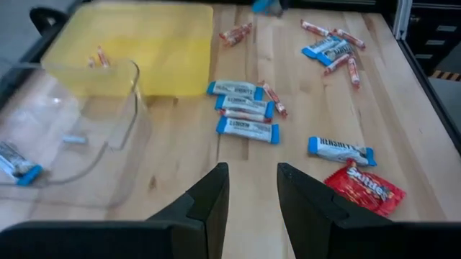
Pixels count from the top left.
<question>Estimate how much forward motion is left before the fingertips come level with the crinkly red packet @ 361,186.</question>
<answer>16.0 cm</answer>
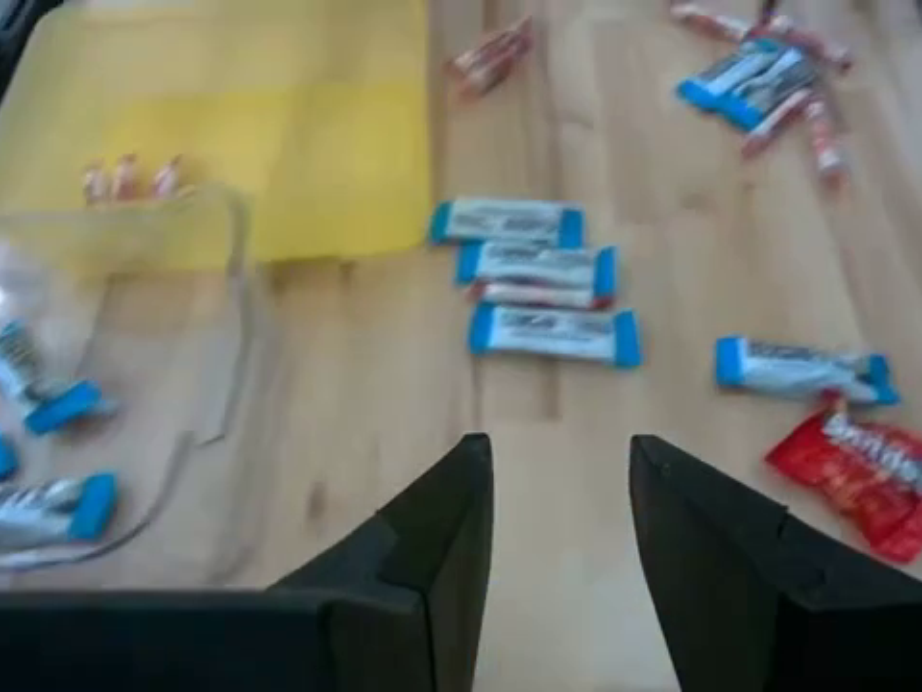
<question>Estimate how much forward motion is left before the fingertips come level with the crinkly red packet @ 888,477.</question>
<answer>16.7 cm</answer>
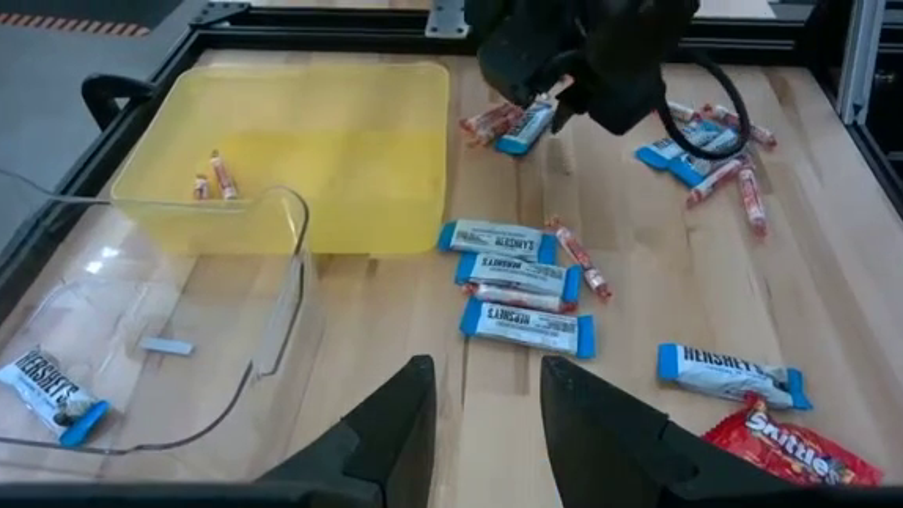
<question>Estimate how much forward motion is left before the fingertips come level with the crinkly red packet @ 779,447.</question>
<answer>15.6 cm</answer>
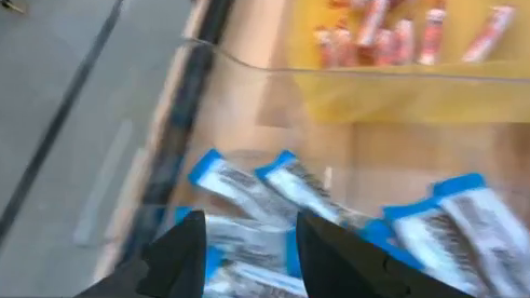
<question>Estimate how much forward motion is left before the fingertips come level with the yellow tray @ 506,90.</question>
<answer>11.4 cm</answer>
